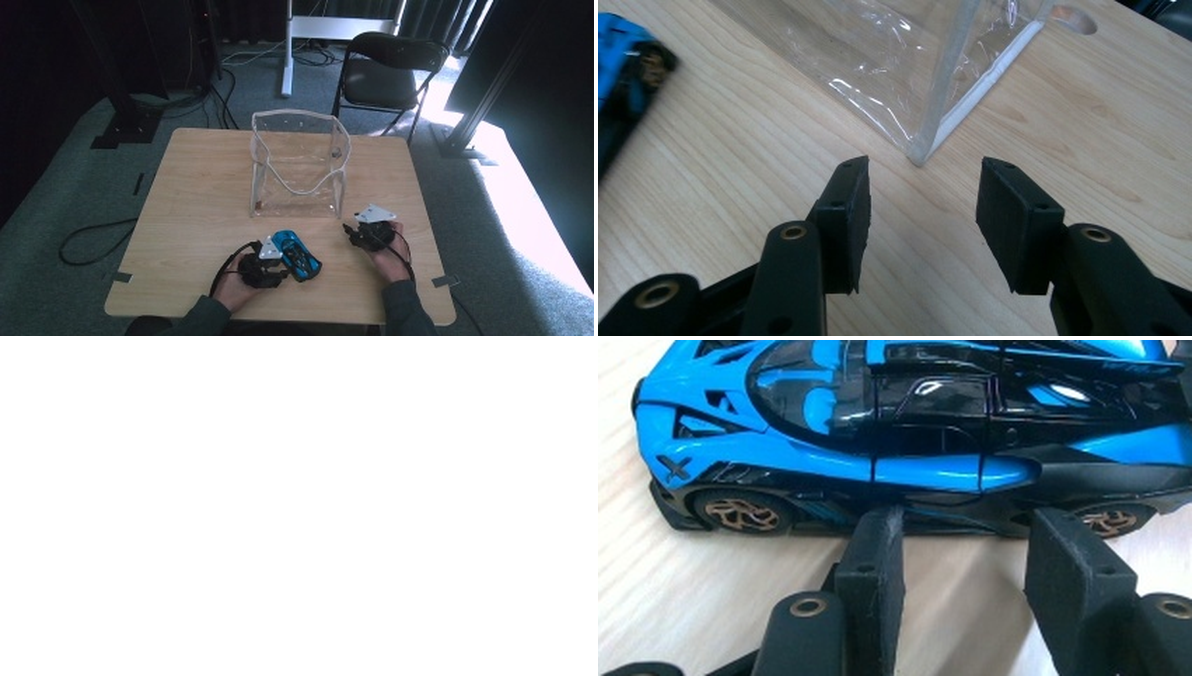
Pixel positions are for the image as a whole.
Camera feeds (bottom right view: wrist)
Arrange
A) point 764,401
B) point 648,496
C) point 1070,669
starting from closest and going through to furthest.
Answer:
point 1070,669 → point 764,401 → point 648,496

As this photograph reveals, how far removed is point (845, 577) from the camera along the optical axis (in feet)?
0.224

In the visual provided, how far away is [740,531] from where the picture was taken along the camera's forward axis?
0.373 feet

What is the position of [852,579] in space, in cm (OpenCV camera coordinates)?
(-0.7, 1.2, 6.8)

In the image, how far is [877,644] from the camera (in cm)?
7.0

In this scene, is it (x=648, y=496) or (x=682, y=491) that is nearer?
(x=682, y=491)

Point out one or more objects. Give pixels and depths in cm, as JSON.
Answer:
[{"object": "car", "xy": [935, 412], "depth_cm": 8.8}]

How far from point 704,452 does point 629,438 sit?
0.056m

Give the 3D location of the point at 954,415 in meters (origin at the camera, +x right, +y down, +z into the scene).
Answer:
(0.013, -0.019, 0.088)

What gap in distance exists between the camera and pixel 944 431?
0.088m

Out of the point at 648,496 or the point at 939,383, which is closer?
the point at 939,383

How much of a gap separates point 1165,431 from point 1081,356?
26mm

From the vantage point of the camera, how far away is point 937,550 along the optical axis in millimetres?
114

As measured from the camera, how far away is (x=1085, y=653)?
0.225 feet

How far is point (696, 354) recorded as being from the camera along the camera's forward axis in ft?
0.325

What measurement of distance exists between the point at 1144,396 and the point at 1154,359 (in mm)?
11

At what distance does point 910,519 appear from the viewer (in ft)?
0.323
